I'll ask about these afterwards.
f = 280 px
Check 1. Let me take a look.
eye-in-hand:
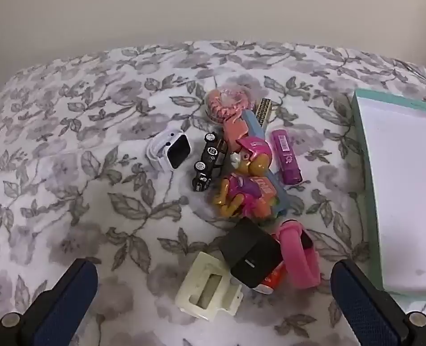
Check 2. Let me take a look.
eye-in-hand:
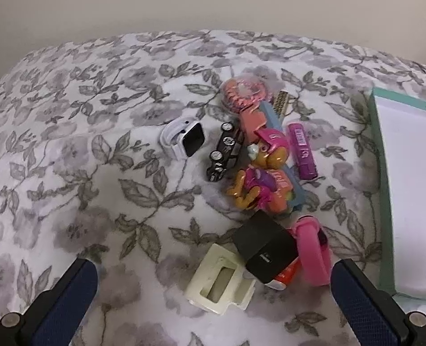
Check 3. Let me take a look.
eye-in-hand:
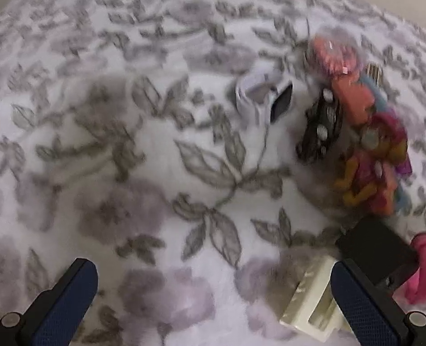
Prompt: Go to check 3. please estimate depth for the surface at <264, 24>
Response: In camera coordinates, the surface at <264, 24> has a depth of 317 millimeters.

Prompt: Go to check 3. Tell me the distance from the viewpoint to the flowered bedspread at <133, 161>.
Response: The camera's distance to the flowered bedspread at <133, 161> comes out to 225 millimeters.

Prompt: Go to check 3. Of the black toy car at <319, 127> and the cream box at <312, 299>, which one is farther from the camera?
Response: Of the cream box at <312, 299> and the black toy car at <319, 127>, the one sitting further away is the black toy car.

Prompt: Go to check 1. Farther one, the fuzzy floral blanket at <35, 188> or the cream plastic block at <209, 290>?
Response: Of the fuzzy floral blanket at <35, 188> and the cream plastic block at <209, 290>, the more distant from the viewpoint is the fuzzy floral blanket.

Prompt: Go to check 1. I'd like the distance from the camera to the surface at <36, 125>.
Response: The estimated depth of the surface at <36, 125> from the camera is 437 millimeters.

